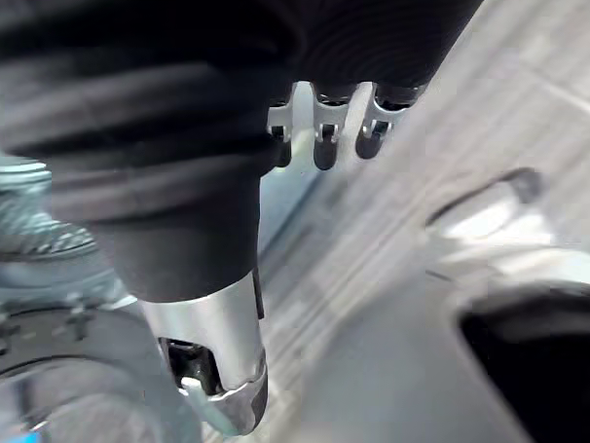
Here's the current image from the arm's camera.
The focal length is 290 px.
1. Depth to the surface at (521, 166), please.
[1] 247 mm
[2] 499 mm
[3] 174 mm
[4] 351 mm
2
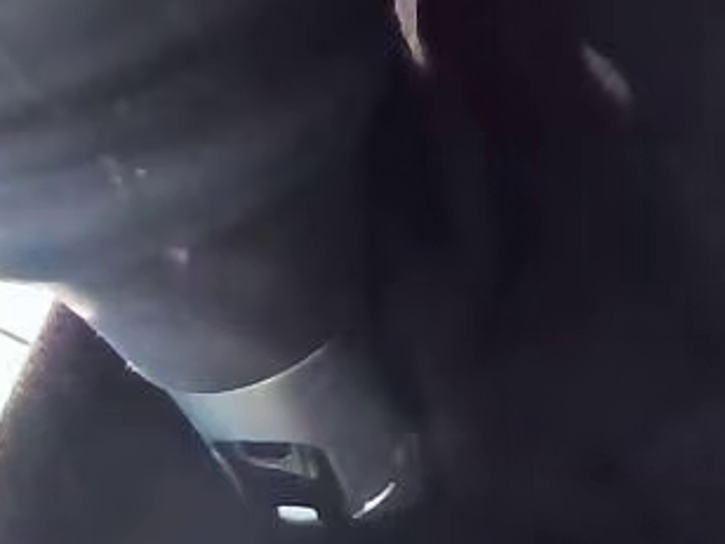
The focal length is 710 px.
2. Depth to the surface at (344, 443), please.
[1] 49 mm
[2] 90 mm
2
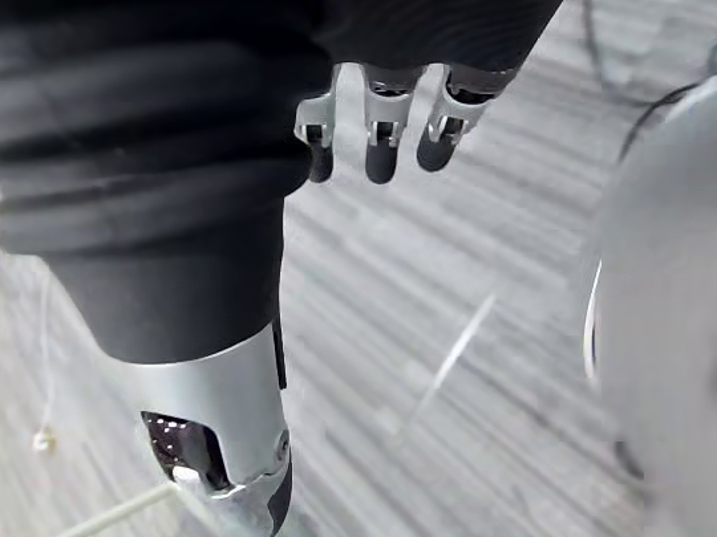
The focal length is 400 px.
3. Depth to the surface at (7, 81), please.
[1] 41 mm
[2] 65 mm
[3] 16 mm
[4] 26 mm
1
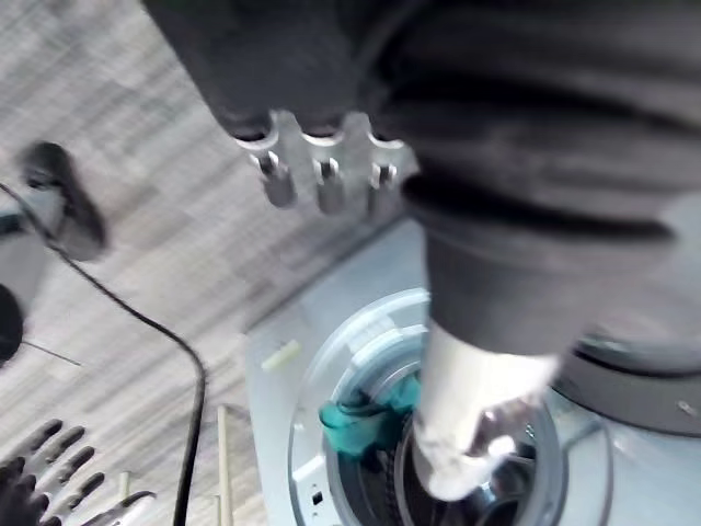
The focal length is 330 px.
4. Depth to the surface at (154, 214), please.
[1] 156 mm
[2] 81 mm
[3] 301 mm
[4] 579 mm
4
